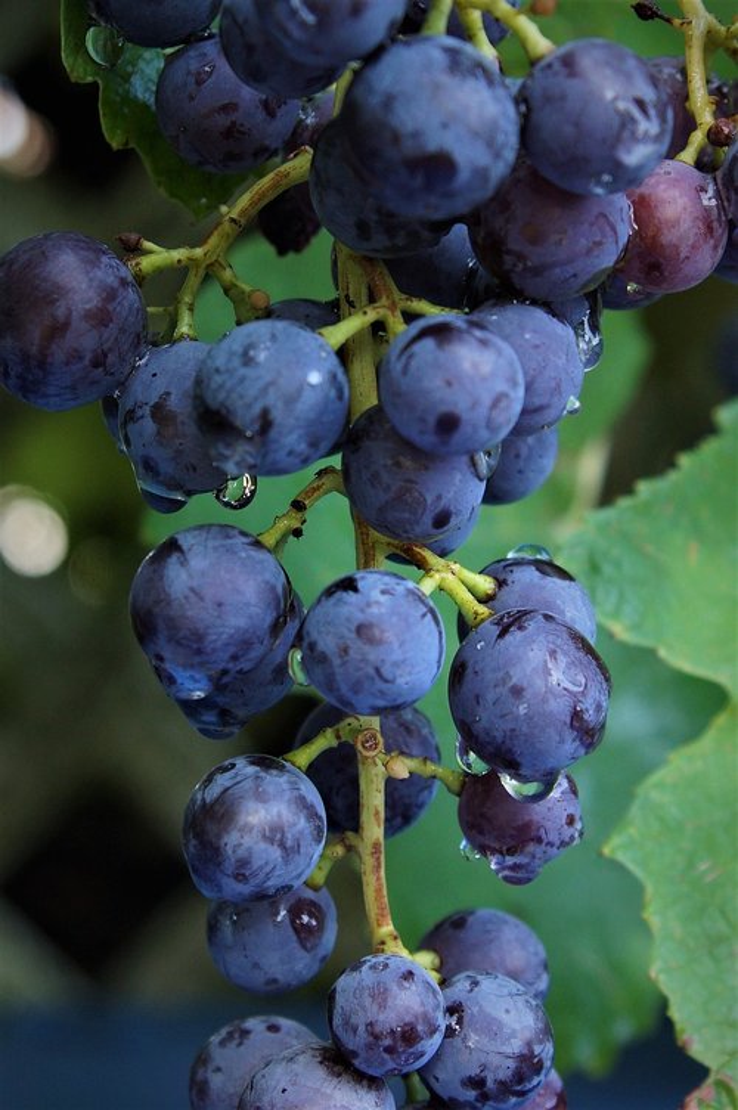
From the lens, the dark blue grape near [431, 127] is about 19.2 cm away.
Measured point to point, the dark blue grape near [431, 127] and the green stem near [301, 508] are 4.8 cm apart.
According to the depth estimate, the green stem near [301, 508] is 22.2 cm from the camera.
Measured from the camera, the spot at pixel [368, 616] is 20.5 cm away.
